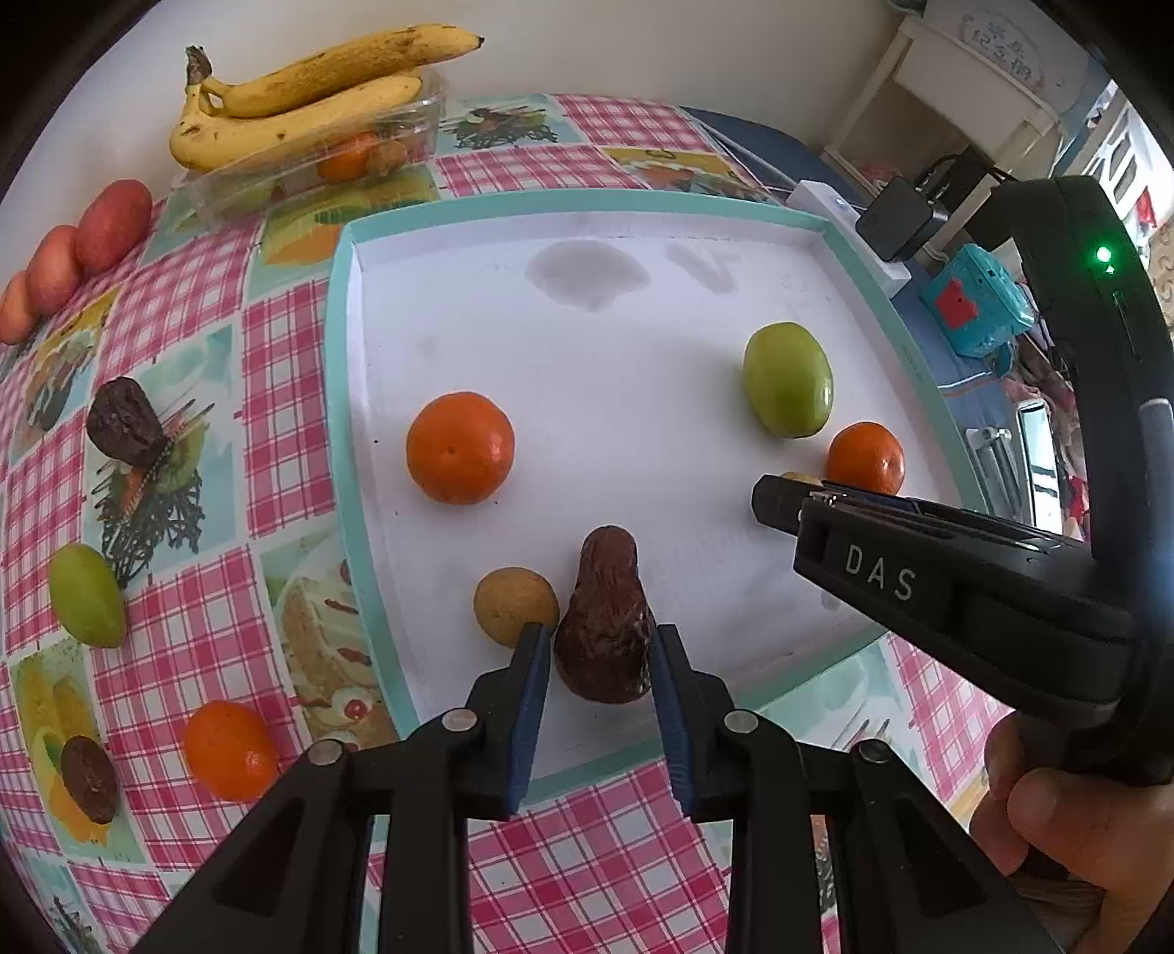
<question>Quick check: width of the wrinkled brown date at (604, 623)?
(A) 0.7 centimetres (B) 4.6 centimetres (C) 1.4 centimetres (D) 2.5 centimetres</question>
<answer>(D) 2.5 centimetres</answer>
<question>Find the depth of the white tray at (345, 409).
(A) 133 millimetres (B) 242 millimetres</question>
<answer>(A) 133 millimetres</answer>
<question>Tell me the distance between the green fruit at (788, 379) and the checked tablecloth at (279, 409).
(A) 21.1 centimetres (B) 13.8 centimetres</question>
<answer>(A) 21.1 centimetres</answer>
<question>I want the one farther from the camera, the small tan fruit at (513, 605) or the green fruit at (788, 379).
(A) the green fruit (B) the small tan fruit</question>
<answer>(A) the green fruit</answer>
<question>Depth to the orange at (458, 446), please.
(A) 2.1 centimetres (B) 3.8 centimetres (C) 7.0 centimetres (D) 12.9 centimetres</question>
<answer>(D) 12.9 centimetres</answer>
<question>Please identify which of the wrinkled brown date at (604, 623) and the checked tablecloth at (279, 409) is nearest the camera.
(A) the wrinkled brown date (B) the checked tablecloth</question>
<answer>(A) the wrinkled brown date</answer>
